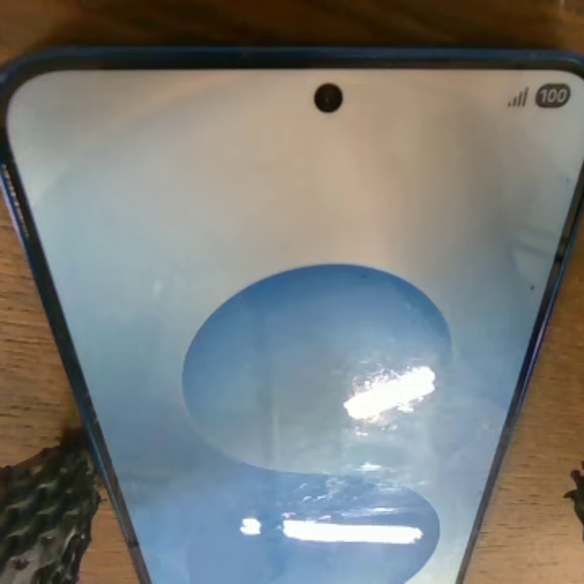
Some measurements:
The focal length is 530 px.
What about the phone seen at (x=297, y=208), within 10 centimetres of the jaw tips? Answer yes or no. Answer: Yes.
